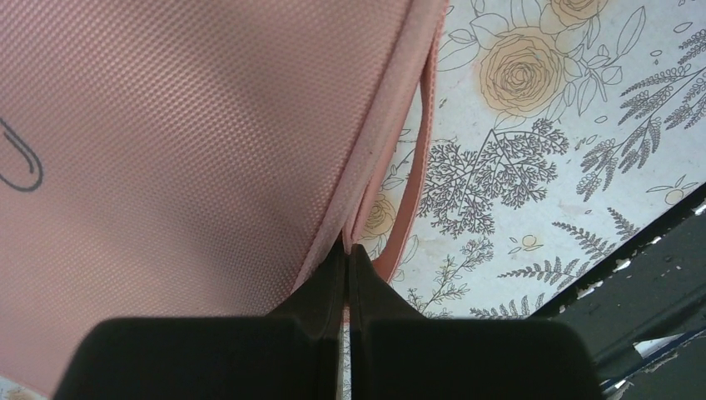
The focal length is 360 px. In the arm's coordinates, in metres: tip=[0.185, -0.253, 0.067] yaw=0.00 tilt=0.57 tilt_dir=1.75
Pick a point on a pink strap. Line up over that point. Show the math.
Pink strap: pixel (385, 264)
Where the gripper would land: (363, 202)
Error right in the picture ~ 0.014 m
Error up in the picture ~ -0.036 m
Picture right, in the arm's axes = (cos(yaw), sin(yaw)) = (cos(0.00), sin(0.00)) = (1.000, 0.000)
Picture up, in the arm's axes = (-sin(yaw), cos(yaw)) = (0.000, 1.000)
Move = error right * picture right + error up * picture up = 0.014 * (1.000, 0.000) + (-0.036) * (0.000, 1.000) = (0.014, -0.036) m
New position = tip + move = (0.185, -0.253) + (0.014, -0.036) = (0.199, -0.289) m
Distance to move = sqrt(0.014**2 + (-0.036)**2) = 0.039 m
Lined up before moving (within 0.02 m)? 0.039 >= 0.02, so no
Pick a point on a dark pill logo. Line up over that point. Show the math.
Dark pill logo: pixel (27, 187)
Where the gripper would land: (363, 202)
Error right in the picture ~ -0.111 m
Error up in the picture ~ 0.030 m
Picture right, in the arm's axes = (cos(yaw), sin(yaw)) = (cos(0.00), sin(0.00)) = (1.000, 0.000)
Picture up, in the arm's axes = (-sin(yaw), cos(yaw)) = (0.000, 1.000)
Move = error right * picture right + error up * picture up = -0.111 * (1.000, 0.000) + 0.030 * (0.000, 1.000) = (-0.111, 0.030) m
New position = tip + move = (0.185, -0.253) + (-0.111, 0.030) = (0.074, -0.223) m
Distance to move = sqrt((-0.111)**2 + 0.030**2) = 0.115 m
Lined up before moving (within 0.02 m)? 0.115 >= 0.02, so no
